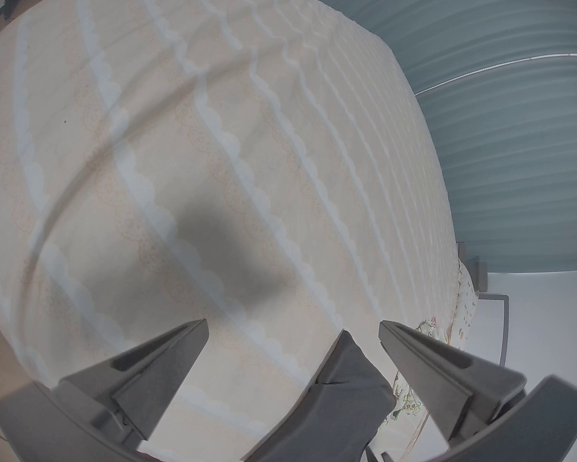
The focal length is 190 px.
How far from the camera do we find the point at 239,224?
0.146 meters

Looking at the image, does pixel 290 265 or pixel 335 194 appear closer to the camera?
pixel 290 265

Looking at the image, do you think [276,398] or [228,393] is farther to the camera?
[276,398]

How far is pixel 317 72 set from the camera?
0.747 feet

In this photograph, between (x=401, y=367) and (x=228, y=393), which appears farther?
(x=228, y=393)

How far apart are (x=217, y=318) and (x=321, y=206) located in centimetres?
15.1

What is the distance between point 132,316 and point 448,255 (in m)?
1.157

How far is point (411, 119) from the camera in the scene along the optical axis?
0.557m

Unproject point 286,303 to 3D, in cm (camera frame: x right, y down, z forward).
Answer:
(-0.2, 6.8, 16.9)

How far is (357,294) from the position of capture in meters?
0.238

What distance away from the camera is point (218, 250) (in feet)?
0.443

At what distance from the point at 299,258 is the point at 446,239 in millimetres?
938

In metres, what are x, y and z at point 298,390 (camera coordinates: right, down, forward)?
(0.010, 0.178, 0.168)

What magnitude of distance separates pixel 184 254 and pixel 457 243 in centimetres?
201.8

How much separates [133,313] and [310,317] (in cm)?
16.0

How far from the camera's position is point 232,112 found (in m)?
0.146

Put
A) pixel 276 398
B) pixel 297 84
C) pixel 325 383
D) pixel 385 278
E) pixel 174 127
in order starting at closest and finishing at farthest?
1. pixel 174 127
2. pixel 276 398
3. pixel 325 383
4. pixel 297 84
5. pixel 385 278

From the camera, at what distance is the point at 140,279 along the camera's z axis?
0.100 m

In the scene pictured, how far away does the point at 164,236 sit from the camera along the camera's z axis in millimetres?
112

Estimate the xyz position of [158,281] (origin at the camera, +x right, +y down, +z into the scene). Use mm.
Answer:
(-87, 33, 107)

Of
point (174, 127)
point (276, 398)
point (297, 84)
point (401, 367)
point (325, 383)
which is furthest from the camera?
point (297, 84)

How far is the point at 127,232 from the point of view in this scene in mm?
97

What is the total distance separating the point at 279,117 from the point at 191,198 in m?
0.125
